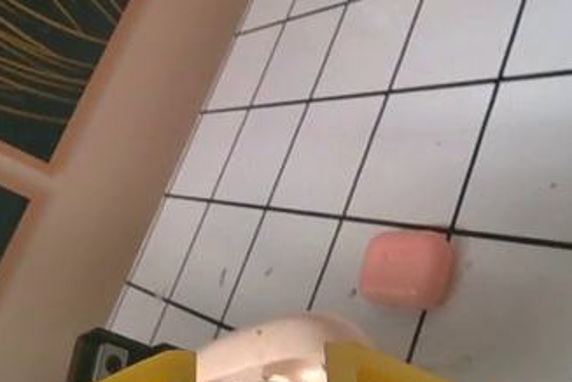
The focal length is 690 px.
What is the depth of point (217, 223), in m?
0.628
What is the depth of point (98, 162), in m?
0.791
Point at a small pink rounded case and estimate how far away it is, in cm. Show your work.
Position in the image: (406, 268)
Endpoints: (362, 260), (456, 276)
Size in the image = √((456 - 362)² + (276 - 260)²) = 95 px
Actual size ≈ 5.5 cm
Depth = focal length × actual size / size in the image = 690 × 5.5 / 95 = 39.9 cm
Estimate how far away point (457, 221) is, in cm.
40.0
